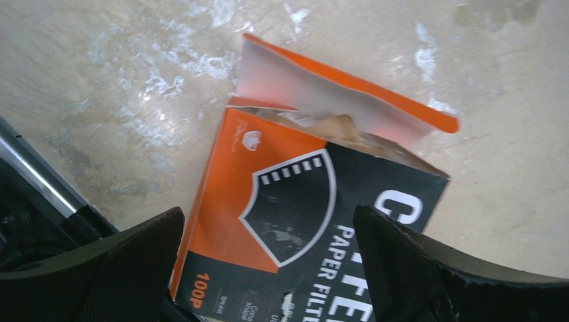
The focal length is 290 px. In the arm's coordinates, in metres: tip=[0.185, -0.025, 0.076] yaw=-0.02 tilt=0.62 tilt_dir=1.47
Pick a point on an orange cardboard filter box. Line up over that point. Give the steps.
Orange cardboard filter box: pixel (228, 167)
Going straight down, the gripper lands at: (273, 201)
Offset right in the picture ≈ -0.023 m
Offset up in the picture ≈ 0.020 m
Picture right, in the arm's axes = (cos(yaw), sin(yaw)) = (cos(-0.02), sin(-0.02)) = (1.000, -0.020)
Picture up, in the arm's axes = (-sin(yaw), cos(yaw)) = (0.020, 1.000)
Move = offset right · picture right + offset up · picture up = -0.023 · (1.000, -0.020) + 0.020 · (0.020, 1.000) = (-0.023, 0.020) m
Goal = tip + move = (0.185, -0.025) + (-0.023, 0.020) = (0.162, -0.005) m
Length of the move = √((-0.023)² + 0.020²) = 0.030 m
Lined up to begin with (within 0.02 m)? 0.030 ≥ 0.02, so no
